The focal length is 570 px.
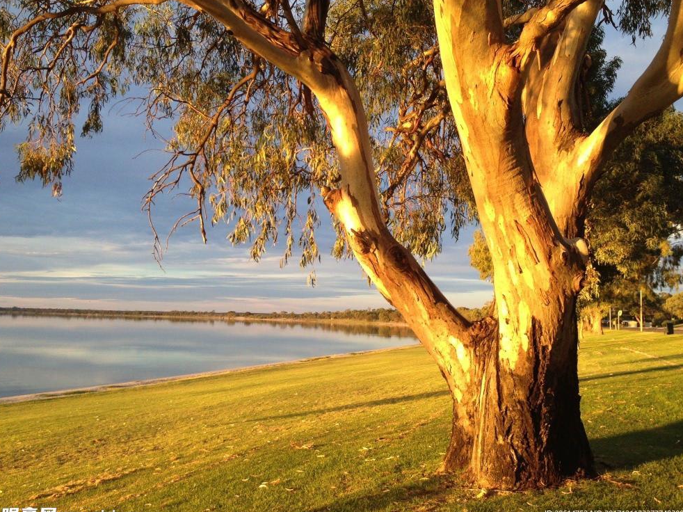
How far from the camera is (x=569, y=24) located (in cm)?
422

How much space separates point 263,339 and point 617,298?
39.8 metres

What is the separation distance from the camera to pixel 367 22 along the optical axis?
687cm

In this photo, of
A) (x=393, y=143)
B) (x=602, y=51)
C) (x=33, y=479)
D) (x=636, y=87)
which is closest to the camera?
(x=636, y=87)

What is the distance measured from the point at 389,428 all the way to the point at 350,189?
353 centimetres

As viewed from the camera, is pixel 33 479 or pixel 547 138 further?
pixel 33 479

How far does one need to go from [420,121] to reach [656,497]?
188 inches

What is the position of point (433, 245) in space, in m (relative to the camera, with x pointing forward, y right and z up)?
(7.78, 1.27, 0.15)

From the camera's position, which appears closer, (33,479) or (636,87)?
(636,87)

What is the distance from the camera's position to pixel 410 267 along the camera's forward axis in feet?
12.9

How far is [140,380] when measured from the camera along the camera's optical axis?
23238 millimetres

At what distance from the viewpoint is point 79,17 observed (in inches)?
251

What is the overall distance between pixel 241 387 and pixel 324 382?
2264 millimetres

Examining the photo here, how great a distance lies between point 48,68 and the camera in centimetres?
620

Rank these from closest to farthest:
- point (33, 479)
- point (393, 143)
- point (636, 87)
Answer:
point (636, 87), point (33, 479), point (393, 143)

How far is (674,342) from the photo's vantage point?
1627 cm

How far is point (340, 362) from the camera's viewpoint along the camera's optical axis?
955 inches

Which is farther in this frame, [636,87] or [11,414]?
[11,414]

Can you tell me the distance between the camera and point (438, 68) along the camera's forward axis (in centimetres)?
721

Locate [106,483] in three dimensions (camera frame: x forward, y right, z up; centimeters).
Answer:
(536, -222, -214)

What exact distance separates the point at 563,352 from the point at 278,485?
2.31 metres

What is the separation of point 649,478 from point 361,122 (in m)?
3.15

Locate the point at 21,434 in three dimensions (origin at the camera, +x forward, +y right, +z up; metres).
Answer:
(9.34, -5.25, -2.93)
